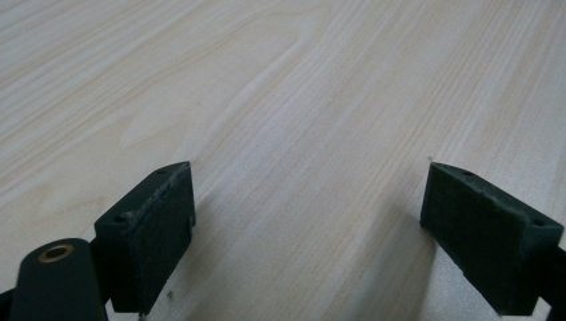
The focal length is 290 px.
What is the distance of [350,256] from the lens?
9.8cm

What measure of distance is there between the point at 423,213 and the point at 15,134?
165 mm

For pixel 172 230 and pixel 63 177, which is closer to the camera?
pixel 172 230

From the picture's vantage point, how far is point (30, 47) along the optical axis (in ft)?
0.47

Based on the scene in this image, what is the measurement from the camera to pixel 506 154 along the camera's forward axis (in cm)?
11.6

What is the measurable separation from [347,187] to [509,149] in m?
0.07

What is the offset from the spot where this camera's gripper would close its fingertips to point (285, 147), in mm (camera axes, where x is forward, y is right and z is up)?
(3, -9, 13)

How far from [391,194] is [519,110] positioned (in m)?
0.07

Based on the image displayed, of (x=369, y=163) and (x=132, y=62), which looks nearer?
(x=369, y=163)

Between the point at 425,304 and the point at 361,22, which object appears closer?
the point at 425,304

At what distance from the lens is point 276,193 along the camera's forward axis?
108 millimetres

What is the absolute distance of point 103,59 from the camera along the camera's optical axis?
140 millimetres

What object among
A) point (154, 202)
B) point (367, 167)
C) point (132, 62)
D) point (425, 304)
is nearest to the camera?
point (154, 202)

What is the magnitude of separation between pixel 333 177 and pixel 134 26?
131 mm

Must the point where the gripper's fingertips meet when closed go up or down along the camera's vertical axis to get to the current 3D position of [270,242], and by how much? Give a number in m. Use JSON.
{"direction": "down", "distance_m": 0.021}

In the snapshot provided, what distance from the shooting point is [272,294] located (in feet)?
0.30

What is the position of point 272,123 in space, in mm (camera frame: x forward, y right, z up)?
(122, -4, 16)

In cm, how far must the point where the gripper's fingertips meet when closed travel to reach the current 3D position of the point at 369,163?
2.5

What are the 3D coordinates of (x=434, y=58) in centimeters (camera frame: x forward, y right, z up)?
(14.1, 7.4, 5.0)

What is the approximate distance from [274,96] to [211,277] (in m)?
0.08

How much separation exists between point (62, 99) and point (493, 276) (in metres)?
0.17

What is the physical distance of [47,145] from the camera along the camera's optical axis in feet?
0.39

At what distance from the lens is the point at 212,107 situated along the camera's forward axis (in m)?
0.13

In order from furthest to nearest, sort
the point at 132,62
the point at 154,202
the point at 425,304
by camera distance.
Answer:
1. the point at 132,62
2. the point at 425,304
3. the point at 154,202

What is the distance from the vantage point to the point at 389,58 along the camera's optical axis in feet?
0.46

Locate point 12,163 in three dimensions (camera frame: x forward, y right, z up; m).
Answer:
(0.113, -0.107, -0.001)

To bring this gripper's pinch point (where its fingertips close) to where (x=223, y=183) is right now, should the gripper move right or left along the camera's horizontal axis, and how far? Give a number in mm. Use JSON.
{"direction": "left", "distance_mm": 32}
